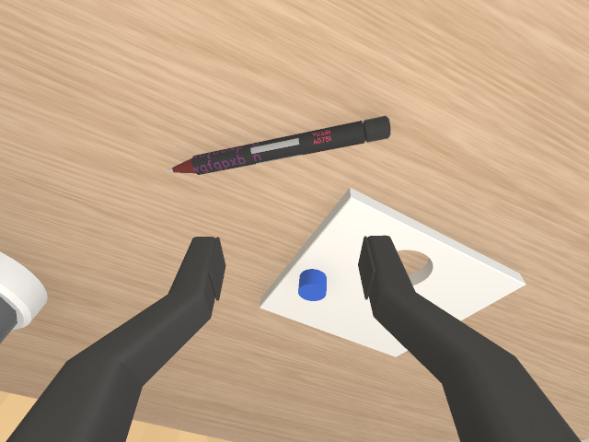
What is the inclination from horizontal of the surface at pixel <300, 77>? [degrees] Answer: 0
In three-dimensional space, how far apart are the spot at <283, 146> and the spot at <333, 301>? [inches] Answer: 4.3
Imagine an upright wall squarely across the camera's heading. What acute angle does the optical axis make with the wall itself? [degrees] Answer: 42
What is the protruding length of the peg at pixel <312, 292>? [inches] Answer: 0.4
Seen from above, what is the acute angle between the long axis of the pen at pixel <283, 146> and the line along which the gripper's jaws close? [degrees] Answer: 15
